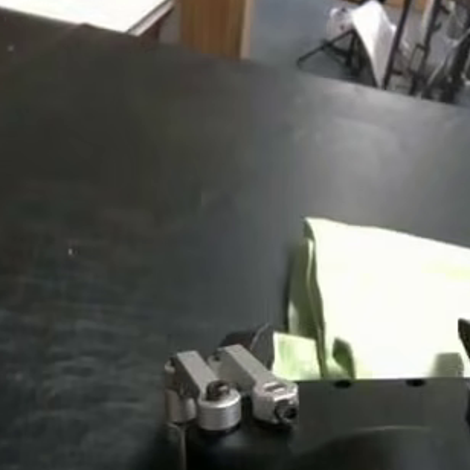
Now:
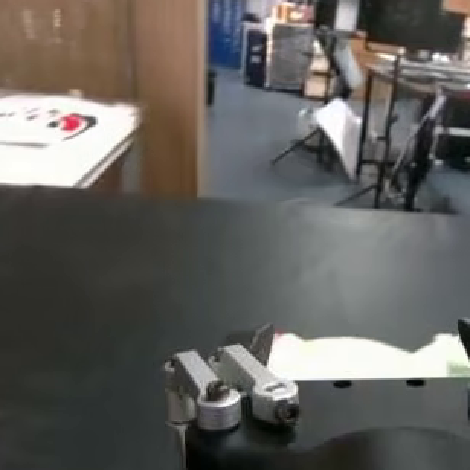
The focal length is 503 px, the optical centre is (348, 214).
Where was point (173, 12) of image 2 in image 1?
out of view
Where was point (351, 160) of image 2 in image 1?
[381, 69]
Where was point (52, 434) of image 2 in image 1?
[140, 272]
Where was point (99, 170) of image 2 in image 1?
[148, 22]
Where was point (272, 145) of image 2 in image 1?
[299, 42]
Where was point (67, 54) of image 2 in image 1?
out of view
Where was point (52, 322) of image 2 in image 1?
[123, 162]
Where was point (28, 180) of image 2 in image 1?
[77, 20]
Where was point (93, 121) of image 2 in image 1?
out of view
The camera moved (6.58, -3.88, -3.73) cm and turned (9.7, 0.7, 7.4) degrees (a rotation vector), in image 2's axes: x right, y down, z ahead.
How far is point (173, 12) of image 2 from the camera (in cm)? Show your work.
Same point in image 1: out of view, so can't triangulate
Depth by eye ≈ 103.2 cm
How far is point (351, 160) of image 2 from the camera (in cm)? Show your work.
Same point in image 1: (381, 69)
Lens distortion: small
Corrected for the turn = (381, 69) rotated by (-9.7, -0.7, -7.4) degrees = (361, 155)
Disparity in x = 361 − 351 = 10 px
Pixels from centre = 361 − 348 = 13 px
Depth = (focal length × move right − pixels from centre × move ahead) ÷ disparity = (503 × 6.58 − 13 × (-3.73)) ÷ 10 = (3309.74 − (-48.49)) ÷ 10 = 3358.23 ÷ 10 = 335.8 cm
